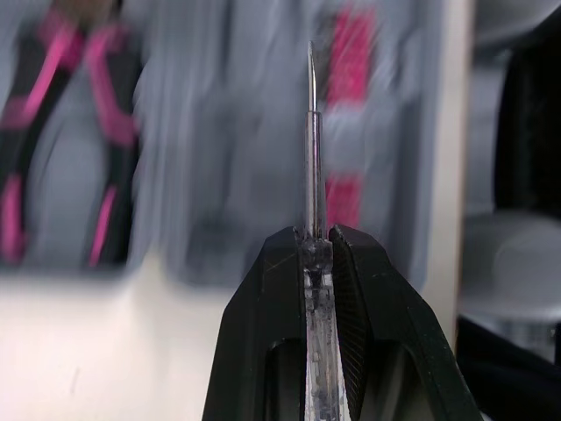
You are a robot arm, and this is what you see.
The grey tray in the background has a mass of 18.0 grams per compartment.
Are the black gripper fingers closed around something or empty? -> They are closed around a slim metal tool.
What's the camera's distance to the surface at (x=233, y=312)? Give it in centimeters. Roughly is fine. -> 6
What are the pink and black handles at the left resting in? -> They are resting in a grey tray.
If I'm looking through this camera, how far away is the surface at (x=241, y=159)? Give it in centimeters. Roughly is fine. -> 16
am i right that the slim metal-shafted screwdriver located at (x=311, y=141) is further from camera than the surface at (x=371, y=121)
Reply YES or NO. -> NO
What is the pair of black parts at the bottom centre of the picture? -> They are the fingers of the gripper.
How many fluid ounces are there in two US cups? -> 16 fluid ounces
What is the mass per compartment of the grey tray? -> 18.0 grams
